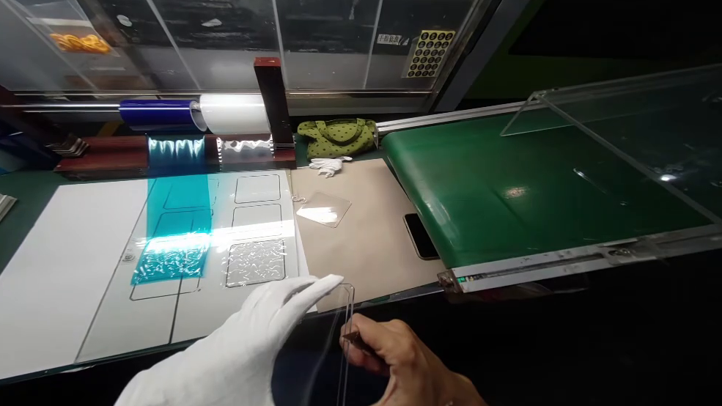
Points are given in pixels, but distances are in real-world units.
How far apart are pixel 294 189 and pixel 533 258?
1.767ft

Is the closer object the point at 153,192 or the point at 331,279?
the point at 331,279

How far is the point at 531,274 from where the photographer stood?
0.334m

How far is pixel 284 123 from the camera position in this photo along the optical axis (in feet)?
1.837

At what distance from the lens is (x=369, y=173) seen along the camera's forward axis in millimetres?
706

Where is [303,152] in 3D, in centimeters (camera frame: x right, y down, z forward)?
(-18.6, -21.6, 70.7)

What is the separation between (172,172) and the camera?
531mm

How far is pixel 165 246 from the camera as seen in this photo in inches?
19.16

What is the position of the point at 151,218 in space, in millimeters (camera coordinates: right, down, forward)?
(-483, 48, 507)

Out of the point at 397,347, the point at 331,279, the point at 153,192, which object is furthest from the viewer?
the point at 153,192

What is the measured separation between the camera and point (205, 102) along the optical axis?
45.5cm

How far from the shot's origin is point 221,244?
0.504 meters

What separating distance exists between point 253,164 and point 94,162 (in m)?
0.424

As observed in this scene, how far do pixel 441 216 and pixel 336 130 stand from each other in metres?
0.514

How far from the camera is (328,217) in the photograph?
1.916ft

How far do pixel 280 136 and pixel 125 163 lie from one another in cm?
40.6

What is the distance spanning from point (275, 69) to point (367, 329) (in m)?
0.554

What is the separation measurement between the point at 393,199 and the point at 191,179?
0.520 meters

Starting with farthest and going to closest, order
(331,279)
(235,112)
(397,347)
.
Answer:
(235,112) > (331,279) > (397,347)

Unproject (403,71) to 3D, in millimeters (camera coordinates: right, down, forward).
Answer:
(118, -487, 602)

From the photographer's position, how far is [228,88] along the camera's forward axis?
542 mm

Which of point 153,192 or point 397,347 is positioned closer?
point 397,347
